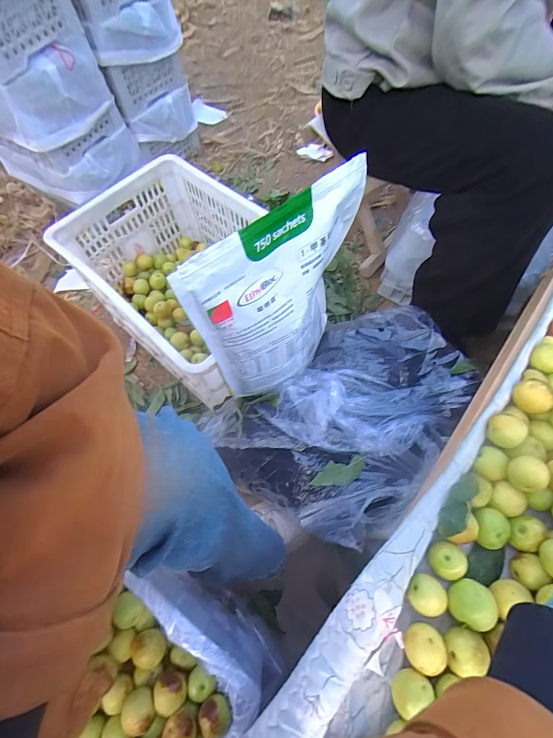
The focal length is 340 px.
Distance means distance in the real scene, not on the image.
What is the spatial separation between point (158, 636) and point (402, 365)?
536 millimetres

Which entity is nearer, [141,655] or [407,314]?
[141,655]

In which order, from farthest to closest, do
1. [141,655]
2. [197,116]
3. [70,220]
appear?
[197,116] > [70,220] > [141,655]

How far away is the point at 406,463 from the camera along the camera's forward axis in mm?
518

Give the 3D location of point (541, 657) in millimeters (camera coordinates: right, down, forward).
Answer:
(166, 181, 211)

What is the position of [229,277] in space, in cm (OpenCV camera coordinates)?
(-4.9, -9.5, 35.0)

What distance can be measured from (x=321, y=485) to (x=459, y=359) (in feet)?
1.09

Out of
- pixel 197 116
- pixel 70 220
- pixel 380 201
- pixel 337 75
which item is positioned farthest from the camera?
pixel 197 116

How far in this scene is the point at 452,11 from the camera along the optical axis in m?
0.43

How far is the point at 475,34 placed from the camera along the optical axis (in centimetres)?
43.8

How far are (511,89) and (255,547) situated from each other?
0.73 m

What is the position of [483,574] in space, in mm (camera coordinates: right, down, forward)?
(218, 216, 354)

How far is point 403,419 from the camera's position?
54.7 cm

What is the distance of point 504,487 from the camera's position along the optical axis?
36.7 cm

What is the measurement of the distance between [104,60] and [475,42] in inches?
43.99

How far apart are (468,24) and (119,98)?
1.05 m

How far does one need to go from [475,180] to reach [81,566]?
0.65m

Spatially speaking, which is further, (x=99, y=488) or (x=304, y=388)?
(x=304, y=388)

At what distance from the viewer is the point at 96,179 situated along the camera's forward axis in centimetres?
109.5

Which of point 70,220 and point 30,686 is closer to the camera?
point 30,686

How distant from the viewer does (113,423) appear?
224 millimetres

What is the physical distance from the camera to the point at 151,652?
42.5 cm

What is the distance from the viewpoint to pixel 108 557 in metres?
0.22
